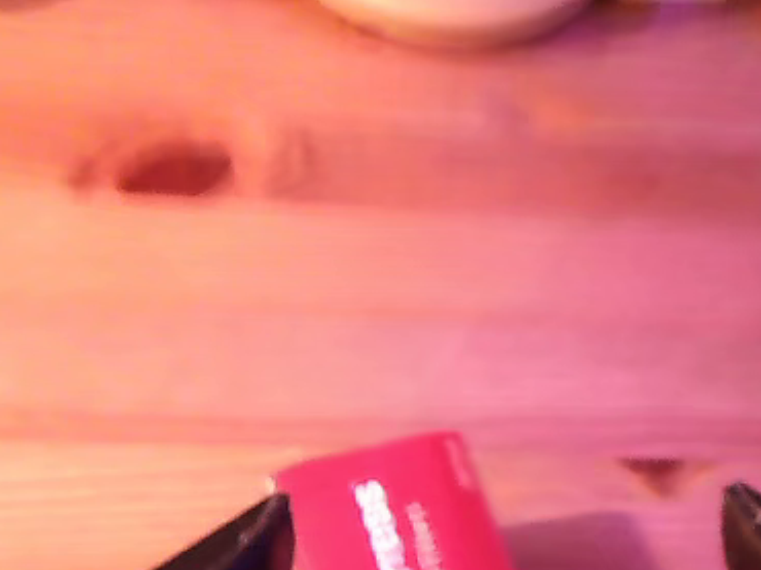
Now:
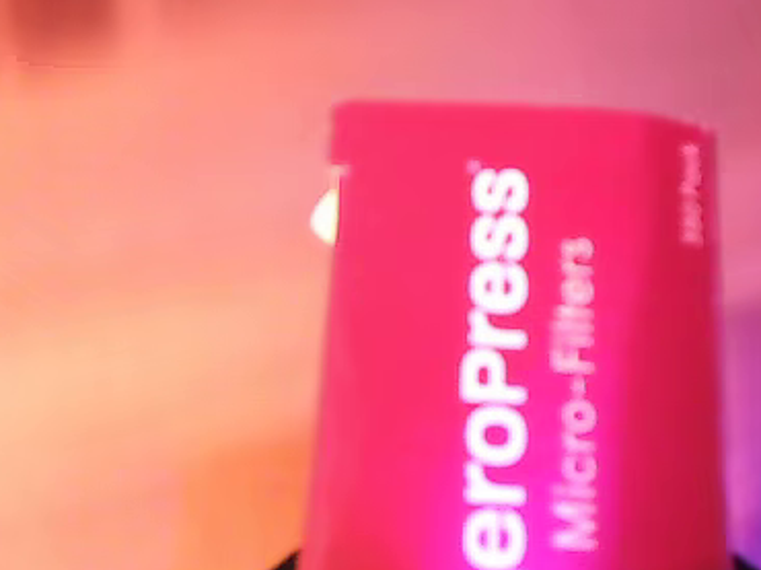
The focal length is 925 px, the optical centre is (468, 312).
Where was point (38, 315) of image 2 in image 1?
[64, 432]
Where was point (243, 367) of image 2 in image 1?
hidden
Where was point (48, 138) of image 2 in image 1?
[141, 270]
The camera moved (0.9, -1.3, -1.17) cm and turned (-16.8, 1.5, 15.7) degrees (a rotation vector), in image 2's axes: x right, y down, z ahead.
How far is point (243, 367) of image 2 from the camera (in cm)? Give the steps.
In image 1: hidden, so can't triangulate
Depth ≈ 26.8 cm
